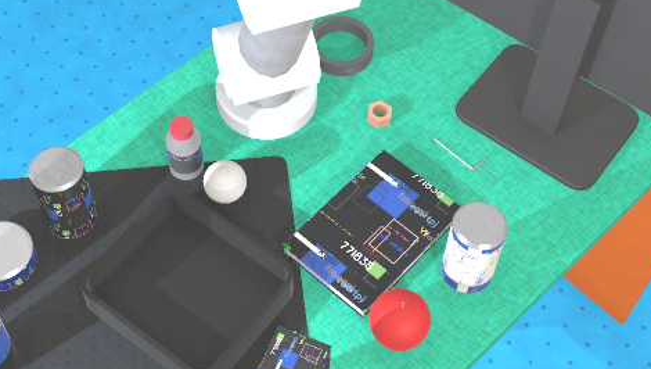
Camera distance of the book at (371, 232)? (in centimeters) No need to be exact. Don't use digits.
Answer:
One hundred thirty-nine centimetres
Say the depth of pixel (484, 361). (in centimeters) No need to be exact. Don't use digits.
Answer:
Two hundred twenty-seven centimetres
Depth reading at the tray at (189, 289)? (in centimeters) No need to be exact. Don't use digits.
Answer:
One hundred thirty-five centimetres
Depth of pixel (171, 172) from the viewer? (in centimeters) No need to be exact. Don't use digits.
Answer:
One hundred forty-four centimetres
